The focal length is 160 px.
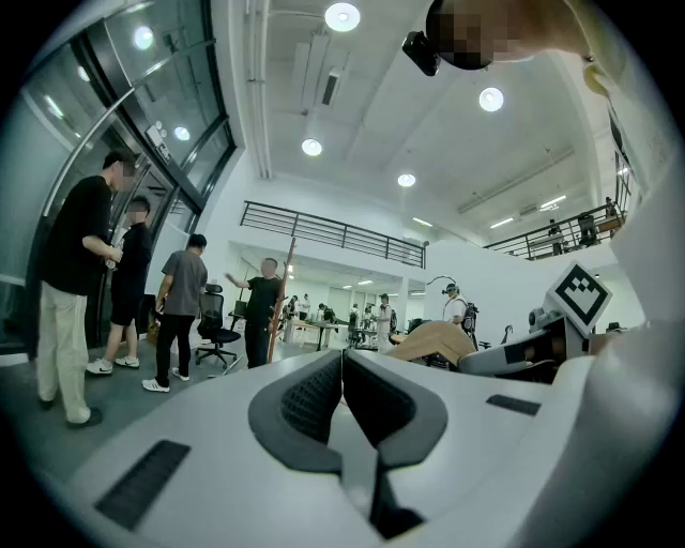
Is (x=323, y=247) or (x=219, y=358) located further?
(x=323, y=247)

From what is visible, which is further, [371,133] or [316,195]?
[316,195]

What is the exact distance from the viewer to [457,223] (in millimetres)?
6895

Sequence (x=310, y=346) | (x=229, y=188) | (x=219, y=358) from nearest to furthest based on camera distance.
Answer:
(x=219, y=358) < (x=229, y=188) < (x=310, y=346)

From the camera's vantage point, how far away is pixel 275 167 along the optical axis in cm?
473.1

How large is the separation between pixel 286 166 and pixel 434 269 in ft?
20.91

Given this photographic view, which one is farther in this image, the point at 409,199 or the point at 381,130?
the point at 409,199

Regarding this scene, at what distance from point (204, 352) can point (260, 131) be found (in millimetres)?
5057

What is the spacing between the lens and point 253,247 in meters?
4.58

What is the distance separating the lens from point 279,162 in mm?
4647

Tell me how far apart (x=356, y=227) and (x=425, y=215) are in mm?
3501

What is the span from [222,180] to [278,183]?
7.164ft

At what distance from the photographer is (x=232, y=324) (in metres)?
2.45

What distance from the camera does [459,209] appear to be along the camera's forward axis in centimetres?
600.1

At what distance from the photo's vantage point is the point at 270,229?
15.022 feet

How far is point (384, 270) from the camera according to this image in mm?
5326

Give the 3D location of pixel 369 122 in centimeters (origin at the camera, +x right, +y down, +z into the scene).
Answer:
(80.9, -425.4, 358.4)

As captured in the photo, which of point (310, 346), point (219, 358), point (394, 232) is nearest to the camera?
point (219, 358)

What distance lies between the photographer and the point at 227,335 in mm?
2139

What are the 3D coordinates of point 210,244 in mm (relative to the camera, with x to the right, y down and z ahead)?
(-3035, -644, 3134)

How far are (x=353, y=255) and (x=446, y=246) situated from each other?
331.9 centimetres

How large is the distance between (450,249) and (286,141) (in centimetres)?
635.4

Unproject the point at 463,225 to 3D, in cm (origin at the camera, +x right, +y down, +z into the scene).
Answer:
(624.2, -239.6, 692.4)
